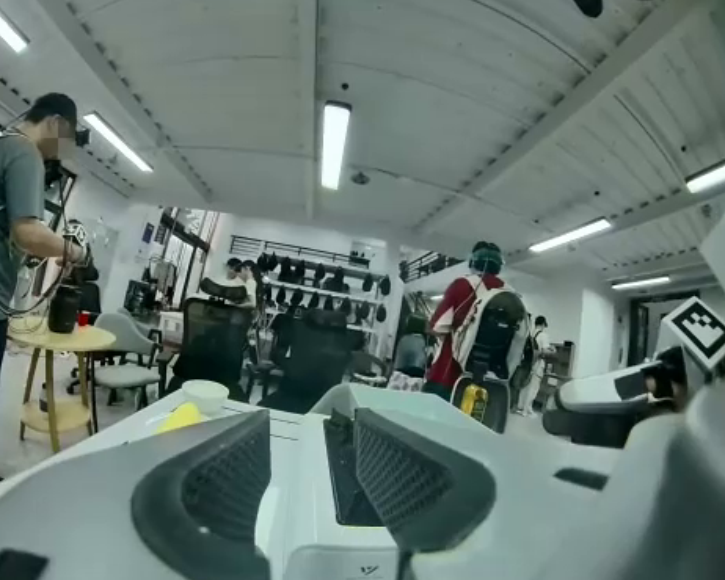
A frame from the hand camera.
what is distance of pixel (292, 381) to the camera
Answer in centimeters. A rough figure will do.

Depth: 158 cm.

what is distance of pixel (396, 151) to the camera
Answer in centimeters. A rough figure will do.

Depth: 237 cm.

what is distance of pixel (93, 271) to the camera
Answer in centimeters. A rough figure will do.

Depth: 133 cm.

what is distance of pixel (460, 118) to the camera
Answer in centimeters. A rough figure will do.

Depth: 180 cm.

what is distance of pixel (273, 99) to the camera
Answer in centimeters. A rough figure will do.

Depth: 168 cm.

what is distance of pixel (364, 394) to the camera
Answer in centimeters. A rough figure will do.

Depth: 35 cm.

